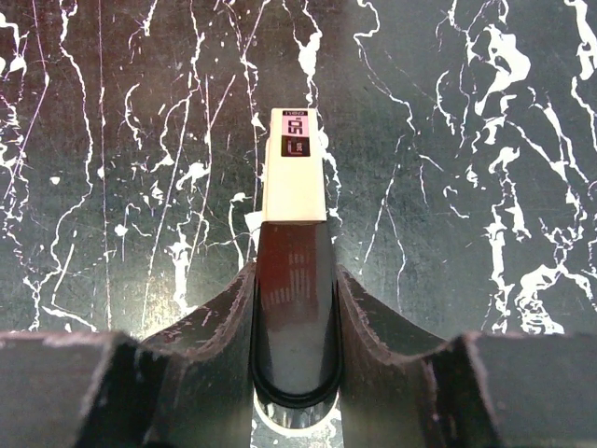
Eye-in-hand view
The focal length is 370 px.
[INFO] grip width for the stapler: 2.8 centimetres.
